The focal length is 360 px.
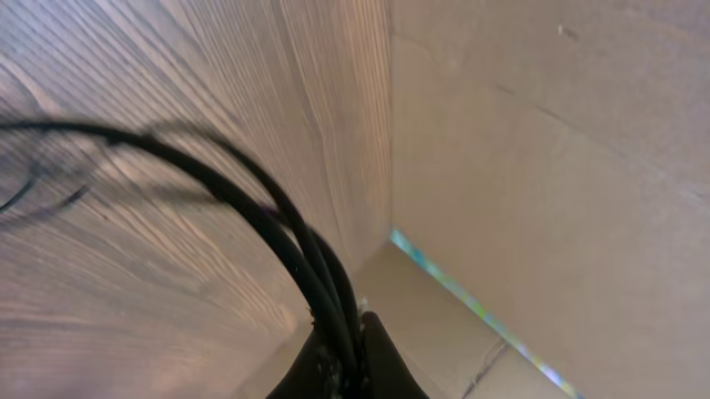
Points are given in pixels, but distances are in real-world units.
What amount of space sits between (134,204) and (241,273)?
272 millimetres

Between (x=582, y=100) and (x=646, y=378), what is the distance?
0.583 m

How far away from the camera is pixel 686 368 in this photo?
54.9 cm

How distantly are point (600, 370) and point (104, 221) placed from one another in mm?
928

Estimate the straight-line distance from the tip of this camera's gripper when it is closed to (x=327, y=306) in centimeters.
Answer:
2.2

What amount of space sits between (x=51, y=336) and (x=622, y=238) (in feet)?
2.318

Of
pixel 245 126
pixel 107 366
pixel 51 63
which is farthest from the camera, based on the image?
pixel 107 366

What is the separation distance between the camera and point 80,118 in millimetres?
292

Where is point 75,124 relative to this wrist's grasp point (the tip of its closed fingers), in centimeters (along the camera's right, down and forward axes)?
(-22.8, -9.6, 19.7)

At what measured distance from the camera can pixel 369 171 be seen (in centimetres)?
74.7

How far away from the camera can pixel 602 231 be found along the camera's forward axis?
48.6 cm

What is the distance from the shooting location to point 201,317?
0.615 metres

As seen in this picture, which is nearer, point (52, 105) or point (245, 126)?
point (52, 105)

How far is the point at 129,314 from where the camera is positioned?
0.476m

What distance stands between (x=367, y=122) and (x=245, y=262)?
317mm

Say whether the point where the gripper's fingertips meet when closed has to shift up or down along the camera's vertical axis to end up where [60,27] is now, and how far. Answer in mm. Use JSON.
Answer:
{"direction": "up", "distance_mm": 154}

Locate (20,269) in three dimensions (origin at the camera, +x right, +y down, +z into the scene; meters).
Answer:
(-0.312, 0.065, 0.332)

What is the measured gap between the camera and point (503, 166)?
544mm

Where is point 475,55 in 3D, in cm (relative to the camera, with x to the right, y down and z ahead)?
(14.7, -17.8, 44.2)

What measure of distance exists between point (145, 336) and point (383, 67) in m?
0.544

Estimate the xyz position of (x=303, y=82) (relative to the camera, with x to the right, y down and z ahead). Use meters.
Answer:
(-0.066, -0.148, 0.452)

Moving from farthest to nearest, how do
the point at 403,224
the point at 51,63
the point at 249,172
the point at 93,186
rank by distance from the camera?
1. the point at 403,224
2. the point at 249,172
3. the point at 93,186
4. the point at 51,63

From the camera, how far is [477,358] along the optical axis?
0.993m

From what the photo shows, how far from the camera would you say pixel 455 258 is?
35.62 inches

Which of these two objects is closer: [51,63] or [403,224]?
[51,63]

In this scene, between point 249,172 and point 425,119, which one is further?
point 425,119

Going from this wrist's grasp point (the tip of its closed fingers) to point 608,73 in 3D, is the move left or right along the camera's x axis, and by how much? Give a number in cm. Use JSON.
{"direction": "right", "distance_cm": 24.4}
